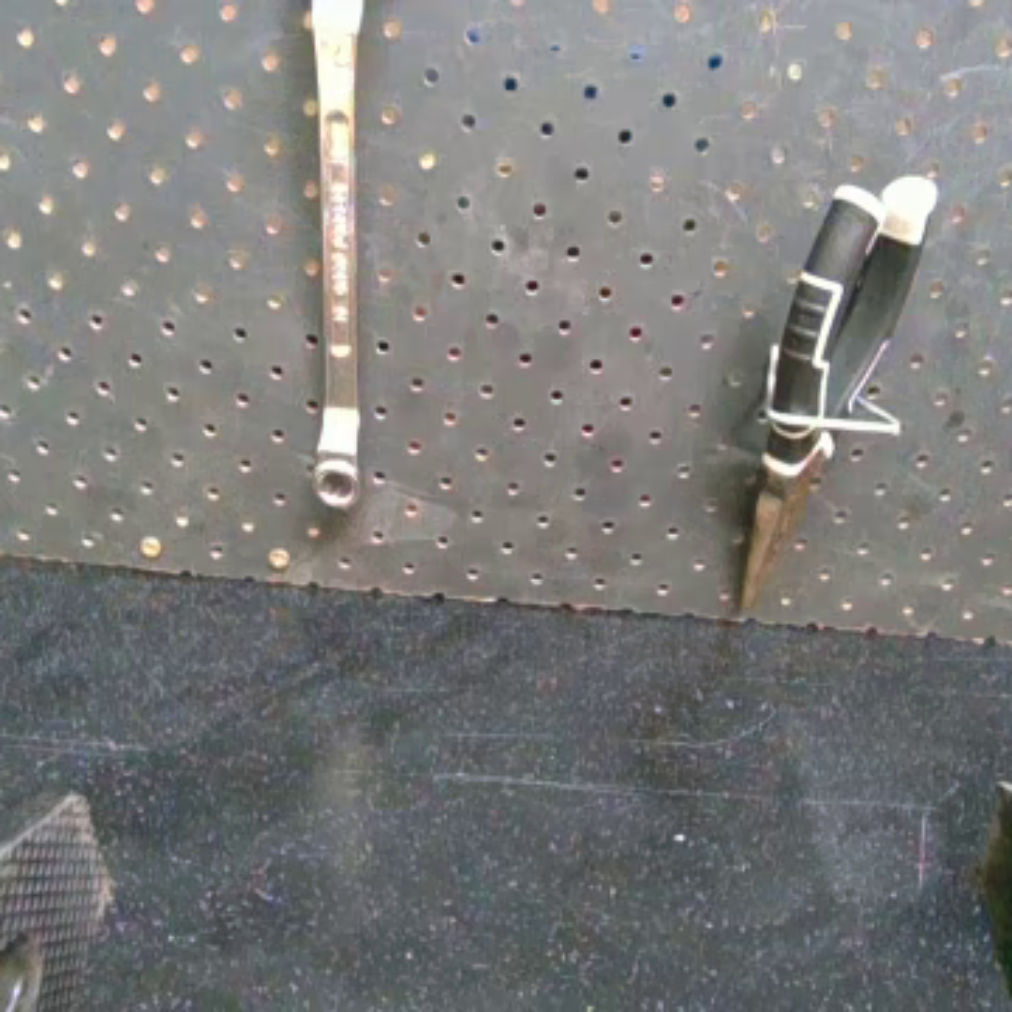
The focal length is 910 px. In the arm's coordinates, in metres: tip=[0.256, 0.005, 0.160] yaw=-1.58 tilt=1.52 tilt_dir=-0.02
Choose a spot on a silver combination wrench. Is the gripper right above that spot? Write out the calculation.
Silver combination wrench: pixel (333, 254)
Spot straight below the gripper: below the picture
Gap right in the picture ≈ -0.071 m
Gap up in the picture ≈ 0.247 m
Picture right, in the arm's axes = (cos(yaw), sin(yaw)) = (cos(-1.58), sin(-1.58)) = (-0.009, -1.000)
Picture up, in the arm's axes = (-sin(yaw), cos(yaw)) = (1.000, -0.009)
Move = gap right * picture right + gap up * picture up = -0.071 * (-0.009, -1.000) + 0.247 * (1.000, -0.009) = (0.248, 0.069) m
Target = tip + move = (0.256, 0.005) + (0.248, 0.069) = (0.504, 0.074) m
Length of the move = sqrt(0.248^2 + 0.069^2) = 0.257 m
Lined up (within 0.02 m)? 0.257 >= 0.02, so no
